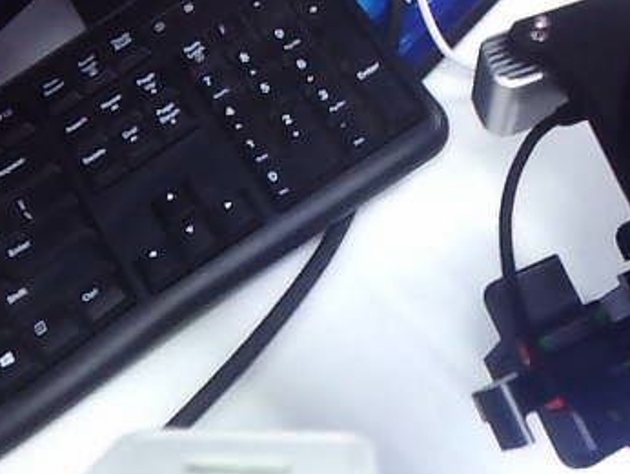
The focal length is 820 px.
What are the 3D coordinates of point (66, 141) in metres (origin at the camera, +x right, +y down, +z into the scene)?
(-0.113, -0.043, 0.379)

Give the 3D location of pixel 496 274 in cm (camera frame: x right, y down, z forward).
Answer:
(7.9, 1.6, 36.1)

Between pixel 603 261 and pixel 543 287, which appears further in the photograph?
pixel 603 261

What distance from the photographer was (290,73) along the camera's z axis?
0.371 metres

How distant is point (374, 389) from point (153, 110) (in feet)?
0.520

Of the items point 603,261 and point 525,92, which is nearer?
point 525,92

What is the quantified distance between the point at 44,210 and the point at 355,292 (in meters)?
0.143

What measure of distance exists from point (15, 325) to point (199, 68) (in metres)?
0.140

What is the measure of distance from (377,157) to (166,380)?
5.30 inches

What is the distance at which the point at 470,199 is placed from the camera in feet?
1.235

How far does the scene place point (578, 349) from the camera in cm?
22.3

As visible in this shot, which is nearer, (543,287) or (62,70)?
(543,287)

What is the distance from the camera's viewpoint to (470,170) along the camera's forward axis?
38.2 cm

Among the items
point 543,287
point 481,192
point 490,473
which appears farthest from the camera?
point 481,192

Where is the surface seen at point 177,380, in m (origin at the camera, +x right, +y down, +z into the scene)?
(-0.061, 0.063, 0.363)

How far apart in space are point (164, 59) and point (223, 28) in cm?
3.0

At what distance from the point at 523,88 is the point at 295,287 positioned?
14.7 cm

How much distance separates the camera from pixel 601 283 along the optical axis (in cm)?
35.2

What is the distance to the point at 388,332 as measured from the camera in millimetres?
358

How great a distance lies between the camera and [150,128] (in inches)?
14.71

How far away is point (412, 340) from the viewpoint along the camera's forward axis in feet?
1.164

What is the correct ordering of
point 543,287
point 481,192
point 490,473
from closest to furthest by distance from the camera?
point 543,287 → point 490,473 → point 481,192

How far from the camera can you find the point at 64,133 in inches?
14.97
